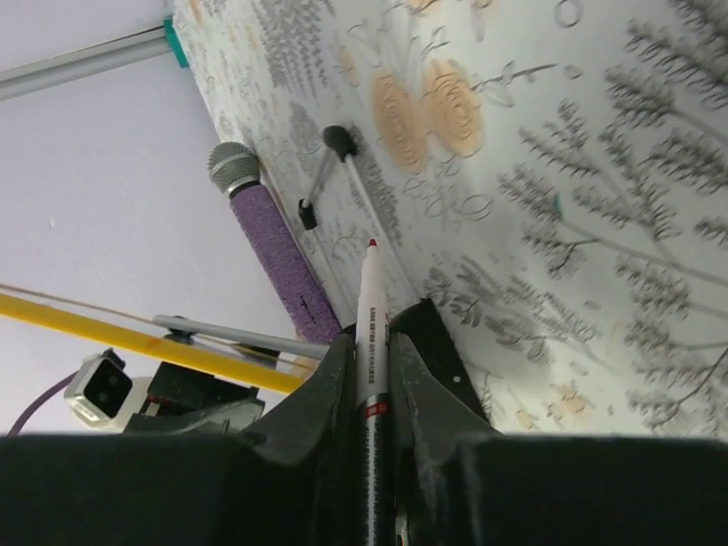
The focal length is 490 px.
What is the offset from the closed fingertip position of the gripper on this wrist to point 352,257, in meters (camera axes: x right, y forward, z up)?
(-0.011, 0.183, 0.030)

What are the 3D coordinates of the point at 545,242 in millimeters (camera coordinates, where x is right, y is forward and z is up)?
(51, 137, 8)

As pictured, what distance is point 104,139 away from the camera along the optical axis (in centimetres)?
75.5

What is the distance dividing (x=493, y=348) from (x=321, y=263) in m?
0.26

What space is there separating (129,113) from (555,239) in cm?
78.6

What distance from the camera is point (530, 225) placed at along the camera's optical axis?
140mm

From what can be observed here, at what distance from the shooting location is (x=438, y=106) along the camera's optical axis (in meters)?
0.16

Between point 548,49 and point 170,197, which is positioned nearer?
point 548,49

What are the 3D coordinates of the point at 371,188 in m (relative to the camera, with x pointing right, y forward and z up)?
(0.004, 0.246, 0.042)

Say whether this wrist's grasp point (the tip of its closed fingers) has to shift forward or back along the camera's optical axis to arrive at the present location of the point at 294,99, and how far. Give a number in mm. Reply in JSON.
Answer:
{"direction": "forward", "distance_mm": 153}

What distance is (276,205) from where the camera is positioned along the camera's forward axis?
50.9cm

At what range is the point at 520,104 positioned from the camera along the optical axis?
12.3cm

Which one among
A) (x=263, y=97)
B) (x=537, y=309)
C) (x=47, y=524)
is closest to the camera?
(x=47, y=524)

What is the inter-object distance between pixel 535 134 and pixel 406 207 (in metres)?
0.10

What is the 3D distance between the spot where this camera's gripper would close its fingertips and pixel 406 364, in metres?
0.04

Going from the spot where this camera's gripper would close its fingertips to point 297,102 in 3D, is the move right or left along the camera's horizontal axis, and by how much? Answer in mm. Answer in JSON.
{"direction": "left", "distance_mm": 43}

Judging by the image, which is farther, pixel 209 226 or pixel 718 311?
pixel 209 226

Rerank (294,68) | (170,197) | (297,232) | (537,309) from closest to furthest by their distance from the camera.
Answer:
(537,309), (294,68), (297,232), (170,197)

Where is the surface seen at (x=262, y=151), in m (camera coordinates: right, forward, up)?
(-0.096, 0.468, 0.114)

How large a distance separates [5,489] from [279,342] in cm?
37.4

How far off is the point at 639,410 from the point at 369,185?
160 millimetres

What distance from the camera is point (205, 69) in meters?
0.58

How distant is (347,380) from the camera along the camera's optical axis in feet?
0.34

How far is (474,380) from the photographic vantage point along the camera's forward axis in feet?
0.74

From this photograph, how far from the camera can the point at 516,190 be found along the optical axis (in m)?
0.14

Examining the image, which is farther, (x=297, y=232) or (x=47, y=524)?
(x=297, y=232)

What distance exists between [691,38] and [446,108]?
0.08m
